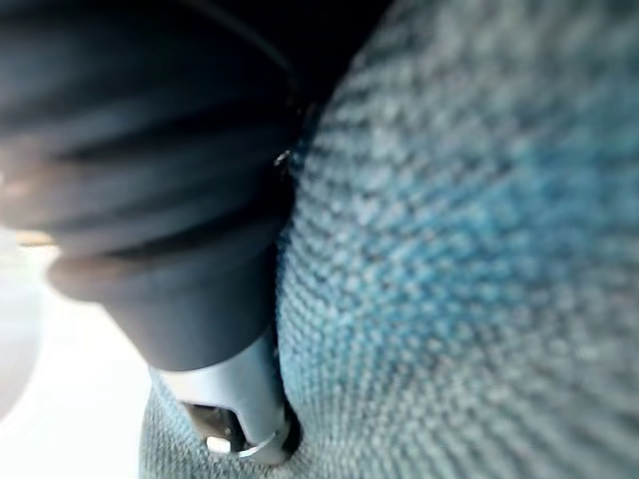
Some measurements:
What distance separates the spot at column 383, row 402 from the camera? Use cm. It's roughly 5.8 centimetres from the lens.
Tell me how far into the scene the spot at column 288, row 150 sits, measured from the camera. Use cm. Estimated at 6.3 centimetres.
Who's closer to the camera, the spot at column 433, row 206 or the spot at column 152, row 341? The spot at column 433, row 206 is closest.
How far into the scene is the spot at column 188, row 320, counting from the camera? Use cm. About 6.5 centimetres from the camera.
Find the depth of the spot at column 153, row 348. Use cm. It's roughly 6.9 centimetres from the lens.
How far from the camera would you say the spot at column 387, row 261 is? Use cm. It's about 5.0 centimetres away.
